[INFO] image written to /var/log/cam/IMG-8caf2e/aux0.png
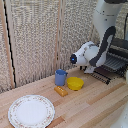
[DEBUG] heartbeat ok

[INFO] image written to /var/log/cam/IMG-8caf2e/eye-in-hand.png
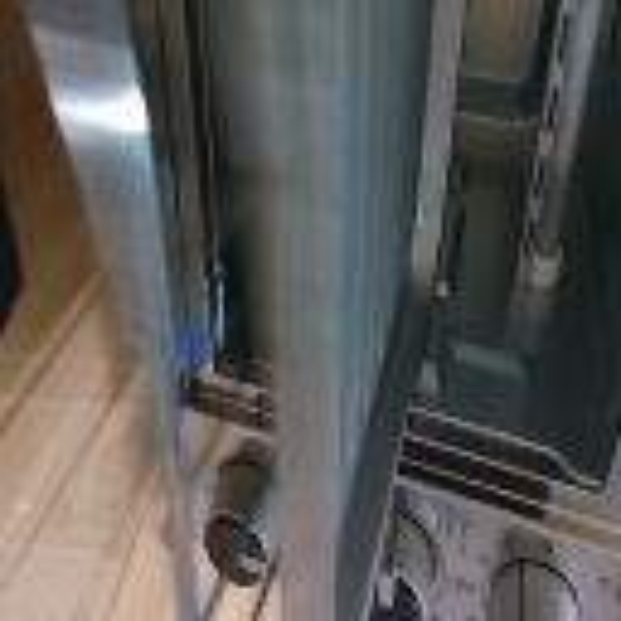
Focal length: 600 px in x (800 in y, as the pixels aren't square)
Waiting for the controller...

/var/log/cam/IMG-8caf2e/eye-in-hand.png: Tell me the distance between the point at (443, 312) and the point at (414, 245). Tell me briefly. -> Around 1.1 inches.
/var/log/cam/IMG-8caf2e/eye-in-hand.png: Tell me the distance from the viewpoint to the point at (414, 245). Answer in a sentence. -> The camera is 11.4 inches from the point at (414, 245).
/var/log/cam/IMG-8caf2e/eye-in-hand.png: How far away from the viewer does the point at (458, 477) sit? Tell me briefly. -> About 9.7 inches.
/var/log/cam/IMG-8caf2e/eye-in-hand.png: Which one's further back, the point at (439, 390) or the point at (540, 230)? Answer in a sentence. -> The point at (540, 230), it's more distant.
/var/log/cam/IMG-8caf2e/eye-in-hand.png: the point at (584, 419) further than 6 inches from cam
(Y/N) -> Y.
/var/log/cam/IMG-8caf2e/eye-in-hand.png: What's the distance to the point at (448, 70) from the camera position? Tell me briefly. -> About 10.3 inches.
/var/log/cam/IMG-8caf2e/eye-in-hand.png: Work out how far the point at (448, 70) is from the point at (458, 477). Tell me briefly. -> Estimated: 5.1 inches.
